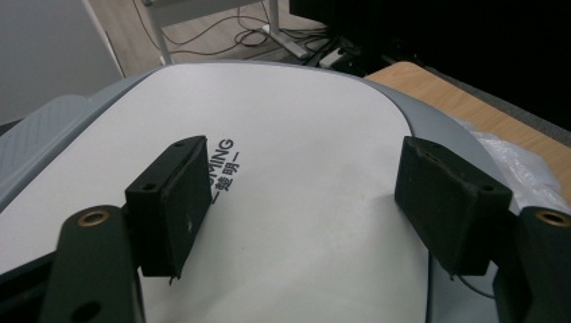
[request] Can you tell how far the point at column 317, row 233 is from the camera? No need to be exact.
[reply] Approximately 10 centimetres.
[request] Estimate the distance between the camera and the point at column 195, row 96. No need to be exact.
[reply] Approximately 15 centimetres.
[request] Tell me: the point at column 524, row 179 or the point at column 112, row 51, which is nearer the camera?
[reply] The point at column 524, row 179.
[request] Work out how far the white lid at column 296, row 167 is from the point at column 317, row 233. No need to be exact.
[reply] Approximately 3 centimetres.
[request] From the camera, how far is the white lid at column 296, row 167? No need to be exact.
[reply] Approximately 11 centimetres.
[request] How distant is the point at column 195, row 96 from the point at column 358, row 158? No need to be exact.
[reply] Approximately 9 centimetres.
